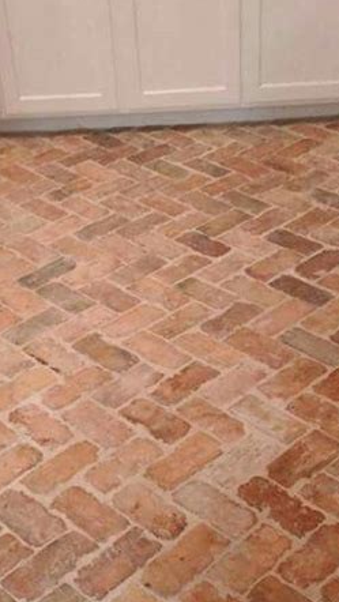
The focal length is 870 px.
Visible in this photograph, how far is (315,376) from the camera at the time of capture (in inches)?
93.4

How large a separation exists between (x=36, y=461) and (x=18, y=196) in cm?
149

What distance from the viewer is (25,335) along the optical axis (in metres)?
2.59

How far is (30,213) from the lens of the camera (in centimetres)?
325

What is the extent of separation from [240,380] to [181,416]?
0.21 m

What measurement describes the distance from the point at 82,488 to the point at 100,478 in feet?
0.16

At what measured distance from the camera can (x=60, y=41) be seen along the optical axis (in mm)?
3633

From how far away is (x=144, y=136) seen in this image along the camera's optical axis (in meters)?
3.79

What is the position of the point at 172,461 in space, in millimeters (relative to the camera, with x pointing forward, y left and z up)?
(2113, -7, -391)

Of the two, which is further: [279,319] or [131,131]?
[131,131]

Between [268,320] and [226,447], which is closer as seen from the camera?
[226,447]

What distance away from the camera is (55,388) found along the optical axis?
238 cm

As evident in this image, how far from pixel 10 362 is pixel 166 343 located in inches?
17.8

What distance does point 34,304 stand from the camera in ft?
8.98

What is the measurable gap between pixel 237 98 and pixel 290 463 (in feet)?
6.73

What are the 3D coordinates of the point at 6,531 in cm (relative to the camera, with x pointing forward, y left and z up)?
(194, 37, -52)

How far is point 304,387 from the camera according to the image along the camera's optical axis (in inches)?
91.8

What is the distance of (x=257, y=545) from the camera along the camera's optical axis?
1873 mm

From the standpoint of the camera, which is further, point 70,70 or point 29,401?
point 70,70

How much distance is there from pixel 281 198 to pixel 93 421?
1347 millimetres

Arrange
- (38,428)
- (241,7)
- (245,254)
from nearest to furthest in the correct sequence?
1. (38,428)
2. (245,254)
3. (241,7)

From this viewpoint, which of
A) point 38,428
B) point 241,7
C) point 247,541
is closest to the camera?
point 247,541

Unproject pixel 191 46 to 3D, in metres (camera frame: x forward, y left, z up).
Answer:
(3.63, -0.09, 1.01)
